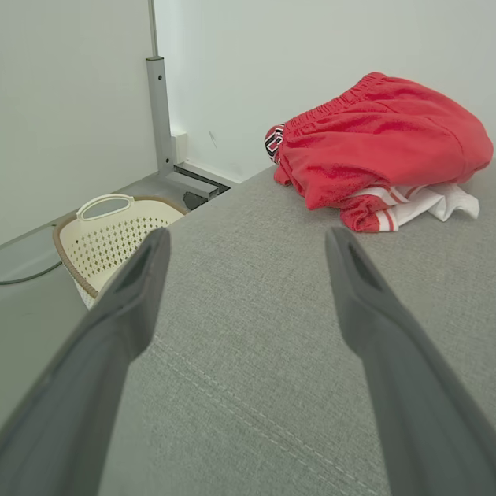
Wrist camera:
the garment measured width: 210 millimetres
estimated depth of the garment: 330 millimetres
